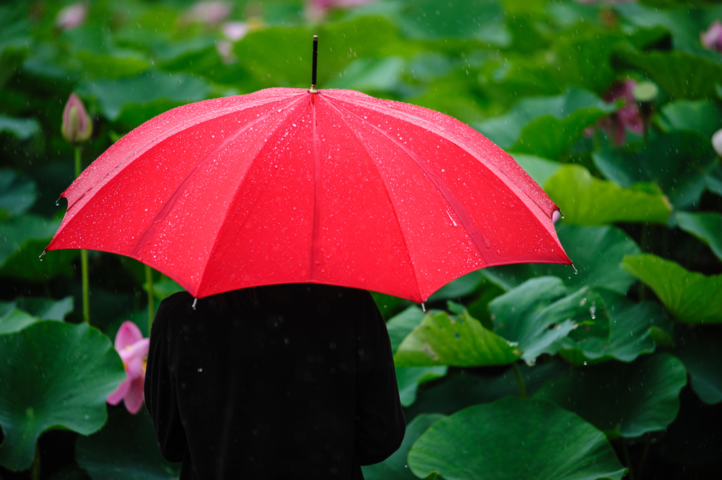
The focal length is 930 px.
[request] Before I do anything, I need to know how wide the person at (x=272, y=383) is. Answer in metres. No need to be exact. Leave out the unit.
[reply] 0.5
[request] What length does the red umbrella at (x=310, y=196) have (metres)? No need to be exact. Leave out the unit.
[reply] 0.9
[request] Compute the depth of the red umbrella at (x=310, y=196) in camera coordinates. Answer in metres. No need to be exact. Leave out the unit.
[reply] 1.7
